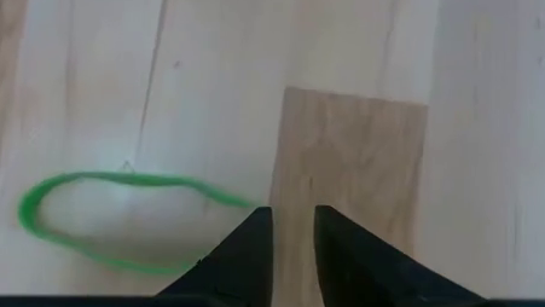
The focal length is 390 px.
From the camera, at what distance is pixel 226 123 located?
0.405 feet

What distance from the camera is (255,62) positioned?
12.5 cm

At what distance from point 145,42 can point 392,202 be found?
0.093 meters

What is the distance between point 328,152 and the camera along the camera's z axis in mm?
124

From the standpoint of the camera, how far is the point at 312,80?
12.5cm

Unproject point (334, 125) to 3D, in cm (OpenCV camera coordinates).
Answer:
(1.9, -0.9, 12.5)

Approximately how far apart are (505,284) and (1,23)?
0.181 meters

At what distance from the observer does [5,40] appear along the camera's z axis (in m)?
0.123

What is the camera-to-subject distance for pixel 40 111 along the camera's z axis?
0.122 metres

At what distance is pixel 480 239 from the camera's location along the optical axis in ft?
0.406

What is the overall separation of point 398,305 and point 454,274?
0.077 meters

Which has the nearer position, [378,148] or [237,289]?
[237,289]

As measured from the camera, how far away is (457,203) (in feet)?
0.407

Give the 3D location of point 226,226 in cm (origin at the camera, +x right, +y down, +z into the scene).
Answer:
(-1.4, 2.3, 12.1)

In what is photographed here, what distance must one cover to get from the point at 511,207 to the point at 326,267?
0.238 ft

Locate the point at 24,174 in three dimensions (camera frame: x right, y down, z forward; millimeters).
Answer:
(-78, 7, 120)

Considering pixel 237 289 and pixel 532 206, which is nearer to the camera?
pixel 237 289

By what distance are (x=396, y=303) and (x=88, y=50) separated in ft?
0.379

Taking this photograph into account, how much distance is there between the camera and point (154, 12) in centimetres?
12.5

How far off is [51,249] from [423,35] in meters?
0.136
